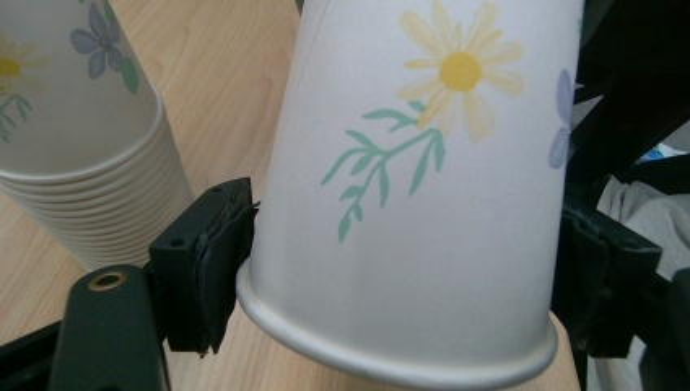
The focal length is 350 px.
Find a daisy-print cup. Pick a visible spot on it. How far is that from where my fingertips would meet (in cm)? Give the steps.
Where the fingertips would meet: at (376, 202), depth ≈ 11.2 cm
Daisy-print cup: at (396, 276), depth ≈ 6.2 cm
Ahead = object depth − fingertip depth = 6.2 − 11.2 = -5.0 cm
Right of the fingertips ≈ -0.1 cm
Down from the fingertips ≈ 1.2 cm
Distance = √(ahead² + right² + down²) = √((-5.0)² + (-0.1)² + 1.2²) = 5.1 cm
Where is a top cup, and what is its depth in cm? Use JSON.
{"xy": [80, 109], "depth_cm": 12.2}
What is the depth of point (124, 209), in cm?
16.0
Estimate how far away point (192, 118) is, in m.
0.289
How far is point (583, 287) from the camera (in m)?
0.078
